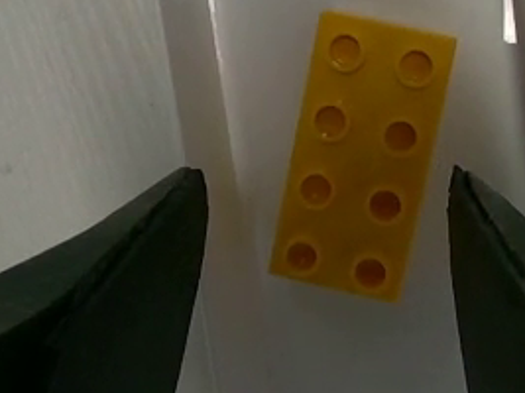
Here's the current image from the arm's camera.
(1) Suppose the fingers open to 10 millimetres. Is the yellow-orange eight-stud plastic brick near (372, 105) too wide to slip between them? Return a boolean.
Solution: True
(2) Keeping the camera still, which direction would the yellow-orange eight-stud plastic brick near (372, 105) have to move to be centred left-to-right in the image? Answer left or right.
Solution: Left.
